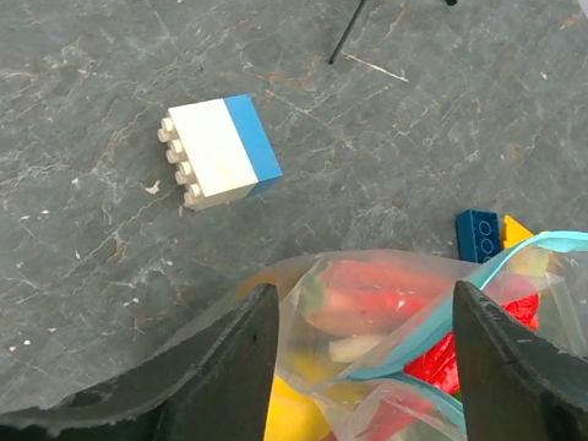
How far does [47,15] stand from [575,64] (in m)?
0.554

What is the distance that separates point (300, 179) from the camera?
415mm

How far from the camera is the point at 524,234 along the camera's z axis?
1.468ft

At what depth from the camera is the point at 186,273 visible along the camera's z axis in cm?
36.2

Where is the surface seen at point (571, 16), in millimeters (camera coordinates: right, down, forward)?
(351, -260, 631)

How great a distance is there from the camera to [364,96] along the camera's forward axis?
0.463 m

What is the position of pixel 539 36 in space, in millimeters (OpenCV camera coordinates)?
(289, -218, 592)

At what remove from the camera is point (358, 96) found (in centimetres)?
46.1

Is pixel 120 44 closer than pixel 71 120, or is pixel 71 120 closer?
pixel 71 120

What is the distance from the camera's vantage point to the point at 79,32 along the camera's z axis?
386 millimetres

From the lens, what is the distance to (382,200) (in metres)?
0.439

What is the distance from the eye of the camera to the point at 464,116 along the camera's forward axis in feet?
1.656

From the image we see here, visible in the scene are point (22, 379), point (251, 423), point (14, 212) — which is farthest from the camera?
point (14, 212)

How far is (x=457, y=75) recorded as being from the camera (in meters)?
0.518

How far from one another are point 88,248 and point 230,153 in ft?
0.346

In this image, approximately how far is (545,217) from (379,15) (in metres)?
0.259

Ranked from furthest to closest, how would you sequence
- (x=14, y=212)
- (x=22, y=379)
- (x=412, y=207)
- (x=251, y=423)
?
(x=412, y=207), (x=14, y=212), (x=22, y=379), (x=251, y=423)

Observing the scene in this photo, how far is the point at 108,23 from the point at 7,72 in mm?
75

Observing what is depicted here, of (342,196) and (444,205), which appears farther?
(444,205)

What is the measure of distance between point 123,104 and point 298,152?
12.8 cm

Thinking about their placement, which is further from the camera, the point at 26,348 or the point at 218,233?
the point at 218,233

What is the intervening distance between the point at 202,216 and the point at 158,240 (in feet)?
0.112

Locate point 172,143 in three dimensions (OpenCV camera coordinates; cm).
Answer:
(-7.8, -5.0, 36.0)
